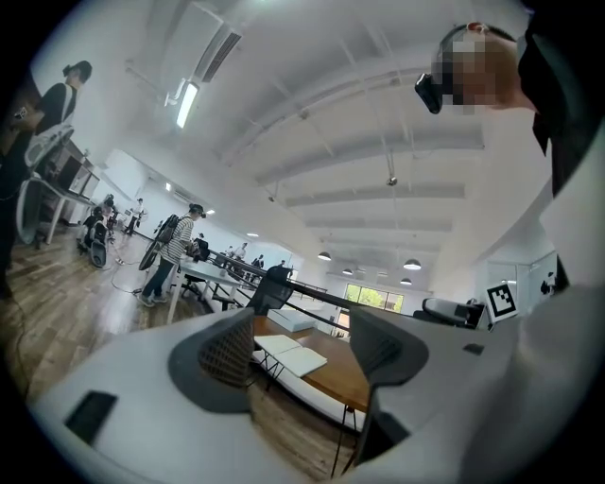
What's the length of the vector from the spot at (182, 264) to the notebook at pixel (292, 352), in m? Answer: 1.61
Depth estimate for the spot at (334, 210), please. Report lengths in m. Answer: 4.80
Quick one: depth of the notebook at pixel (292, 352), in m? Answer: 0.54
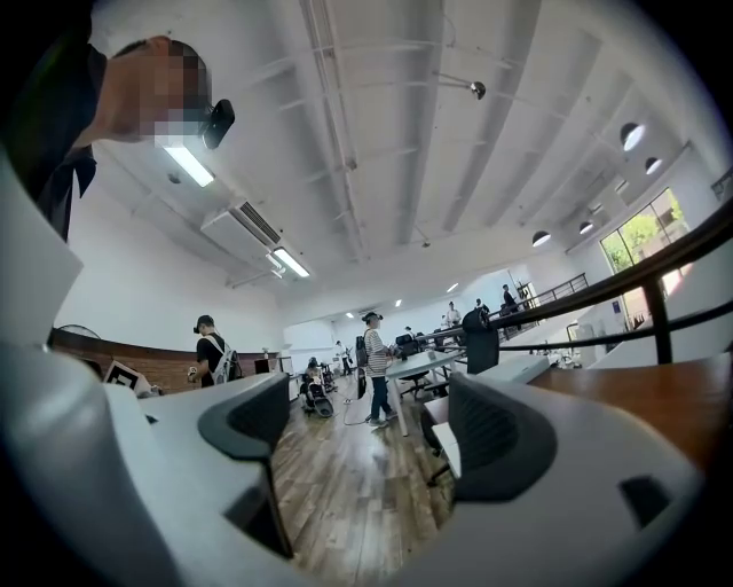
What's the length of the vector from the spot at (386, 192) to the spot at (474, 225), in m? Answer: 3.25
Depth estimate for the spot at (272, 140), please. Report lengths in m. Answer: 1.53
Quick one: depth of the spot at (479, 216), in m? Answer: 4.10
